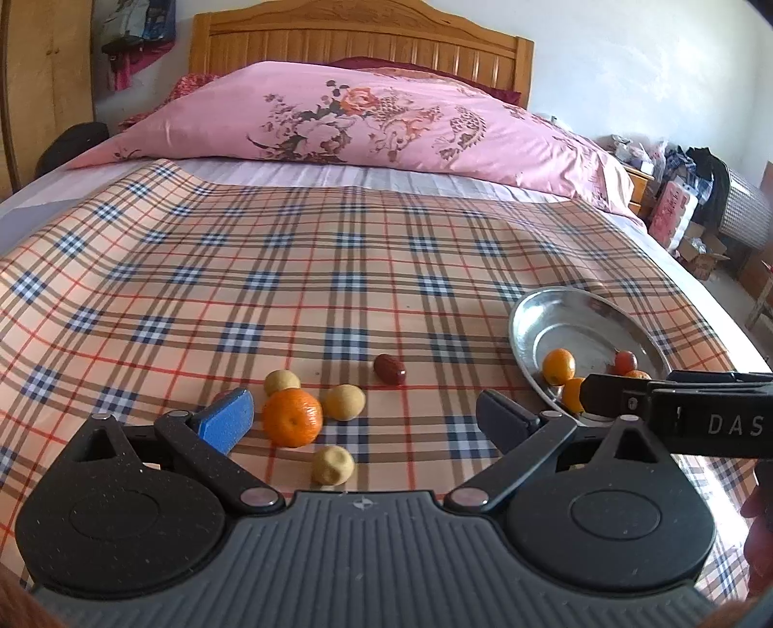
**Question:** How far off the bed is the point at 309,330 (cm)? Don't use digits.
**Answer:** zero centimetres

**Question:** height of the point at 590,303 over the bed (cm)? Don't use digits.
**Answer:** two centimetres

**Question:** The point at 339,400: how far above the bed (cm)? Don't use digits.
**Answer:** two centimetres

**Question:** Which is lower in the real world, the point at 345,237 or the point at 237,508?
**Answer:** the point at 345,237

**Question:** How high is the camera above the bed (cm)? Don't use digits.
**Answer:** twenty-three centimetres

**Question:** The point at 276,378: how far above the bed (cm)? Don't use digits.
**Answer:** two centimetres

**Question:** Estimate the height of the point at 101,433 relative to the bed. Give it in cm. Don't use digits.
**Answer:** sixteen centimetres

